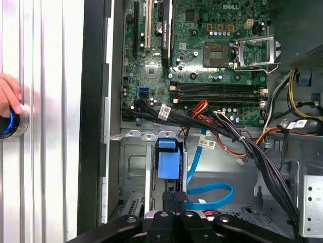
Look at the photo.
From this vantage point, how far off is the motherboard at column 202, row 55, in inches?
13.4 in.
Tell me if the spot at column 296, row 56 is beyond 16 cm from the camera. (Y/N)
Y.
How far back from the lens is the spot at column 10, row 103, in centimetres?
32.6 cm.
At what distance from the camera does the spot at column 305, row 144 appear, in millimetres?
238 mm.
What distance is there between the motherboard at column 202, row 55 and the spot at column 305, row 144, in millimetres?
202 mm.
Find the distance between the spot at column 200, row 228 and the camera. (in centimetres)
9.9 cm.
